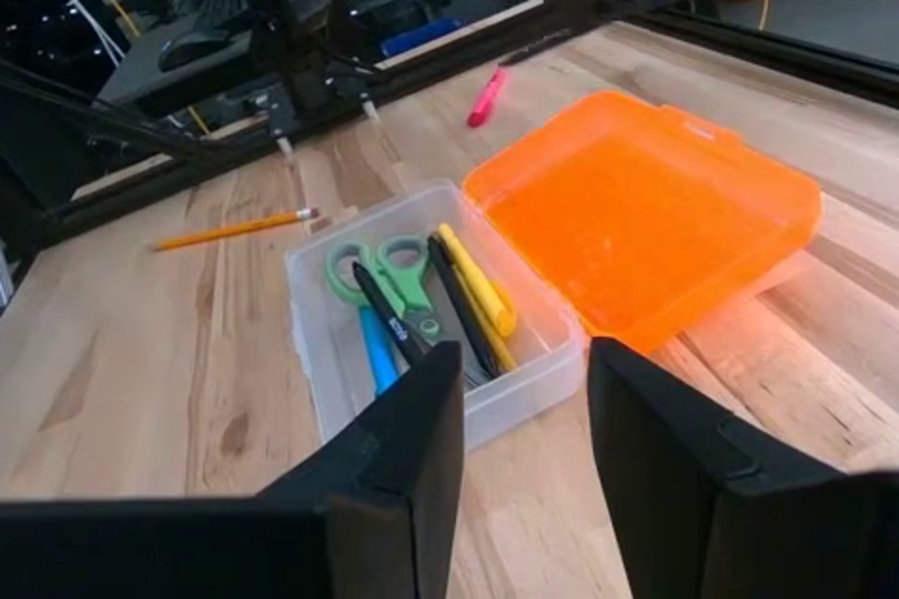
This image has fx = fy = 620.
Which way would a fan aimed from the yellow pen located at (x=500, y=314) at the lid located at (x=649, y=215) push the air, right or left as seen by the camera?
Right.
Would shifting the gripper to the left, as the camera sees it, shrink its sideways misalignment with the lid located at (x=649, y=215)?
No.
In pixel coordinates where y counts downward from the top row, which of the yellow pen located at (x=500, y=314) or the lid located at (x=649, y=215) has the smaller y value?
The lid.
